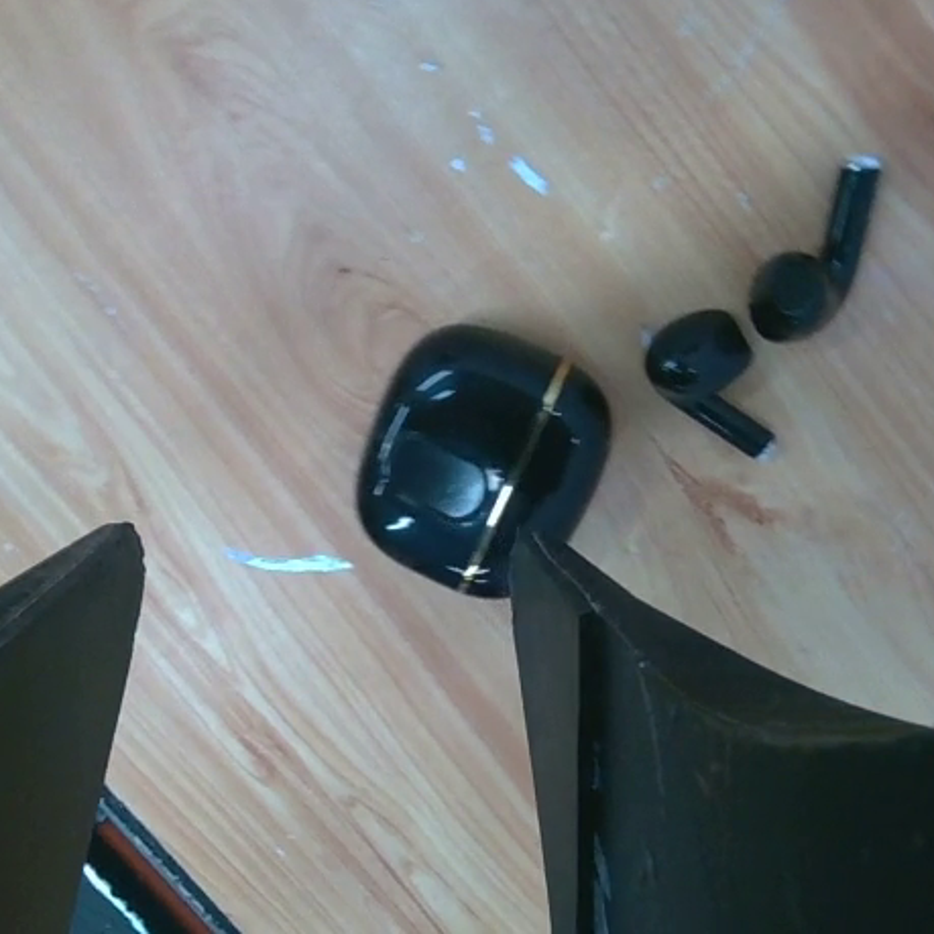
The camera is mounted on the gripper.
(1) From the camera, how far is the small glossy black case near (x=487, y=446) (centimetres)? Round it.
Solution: 16
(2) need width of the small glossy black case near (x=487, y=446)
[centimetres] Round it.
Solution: 4
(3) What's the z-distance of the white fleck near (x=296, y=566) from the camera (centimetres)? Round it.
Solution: 21
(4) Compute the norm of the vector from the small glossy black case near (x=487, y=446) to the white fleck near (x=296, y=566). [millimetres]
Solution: 72
